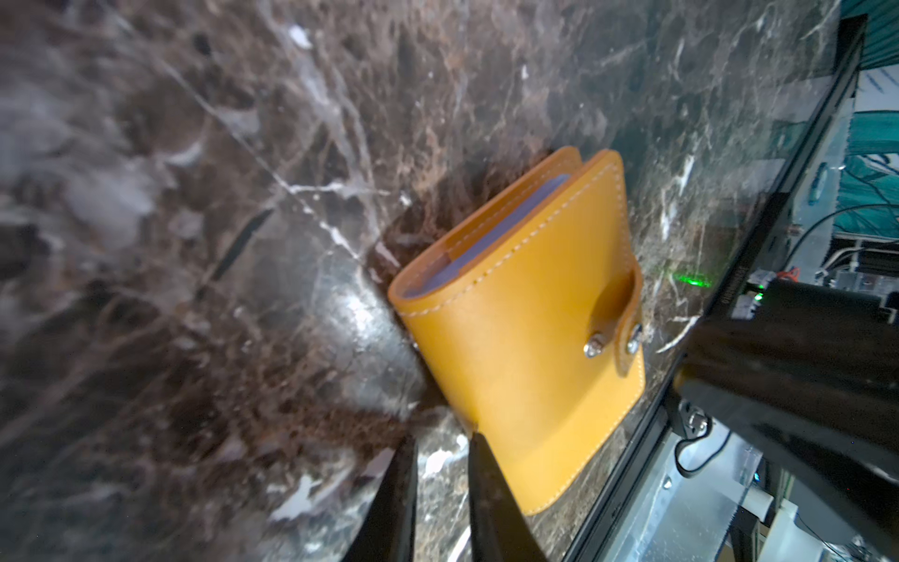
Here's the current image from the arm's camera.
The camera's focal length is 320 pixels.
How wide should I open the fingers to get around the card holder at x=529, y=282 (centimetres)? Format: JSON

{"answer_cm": 7.6}

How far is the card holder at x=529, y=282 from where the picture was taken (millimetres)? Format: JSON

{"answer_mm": 84}

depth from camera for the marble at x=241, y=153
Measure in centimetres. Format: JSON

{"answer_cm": 6.1}

